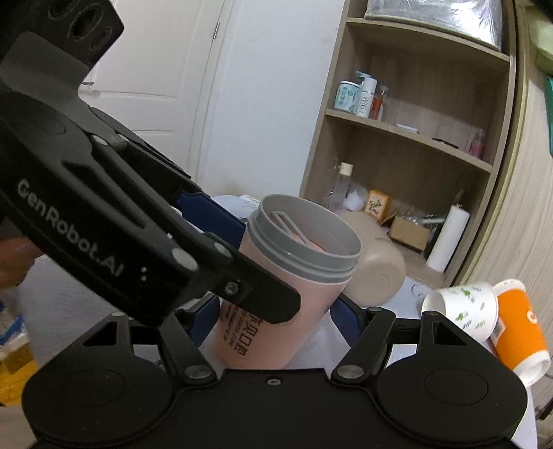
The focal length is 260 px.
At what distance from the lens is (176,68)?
3.303 feet

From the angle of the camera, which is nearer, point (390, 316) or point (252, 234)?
point (390, 316)

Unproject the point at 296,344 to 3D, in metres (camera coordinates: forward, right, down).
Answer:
(0.123, 0.011, 0.053)

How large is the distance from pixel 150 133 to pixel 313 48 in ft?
2.855

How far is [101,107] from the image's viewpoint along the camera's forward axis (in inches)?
32.18

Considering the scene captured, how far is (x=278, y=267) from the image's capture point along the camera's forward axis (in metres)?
0.103

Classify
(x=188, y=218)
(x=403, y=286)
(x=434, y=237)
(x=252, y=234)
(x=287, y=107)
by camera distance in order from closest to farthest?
(x=252, y=234) → (x=188, y=218) → (x=403, y=286) → (x=434, y=237) → (x=287, y=107)

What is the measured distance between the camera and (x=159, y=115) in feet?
3.540

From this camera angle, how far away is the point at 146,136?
1082 millimetres

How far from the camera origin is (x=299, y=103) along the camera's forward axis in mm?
1029

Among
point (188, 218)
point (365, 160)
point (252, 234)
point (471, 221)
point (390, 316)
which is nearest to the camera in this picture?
point (390, 316)

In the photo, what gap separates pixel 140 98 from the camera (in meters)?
0.955

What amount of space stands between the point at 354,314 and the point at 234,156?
1315mm

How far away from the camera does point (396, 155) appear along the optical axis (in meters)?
0.781

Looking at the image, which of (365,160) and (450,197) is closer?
(450,197)

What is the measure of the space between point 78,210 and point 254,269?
5.9 centimetres

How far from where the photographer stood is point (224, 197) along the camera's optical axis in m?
0.474

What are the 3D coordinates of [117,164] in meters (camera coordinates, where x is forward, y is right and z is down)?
(0.069, -0.050, -0.024)

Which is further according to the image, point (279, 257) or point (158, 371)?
point (279, 257)

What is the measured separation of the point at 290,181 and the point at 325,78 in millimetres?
499

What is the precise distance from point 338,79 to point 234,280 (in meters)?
0.726

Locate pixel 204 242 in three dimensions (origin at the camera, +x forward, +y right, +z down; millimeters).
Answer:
(73, -20, 1)

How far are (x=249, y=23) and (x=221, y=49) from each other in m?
0.217
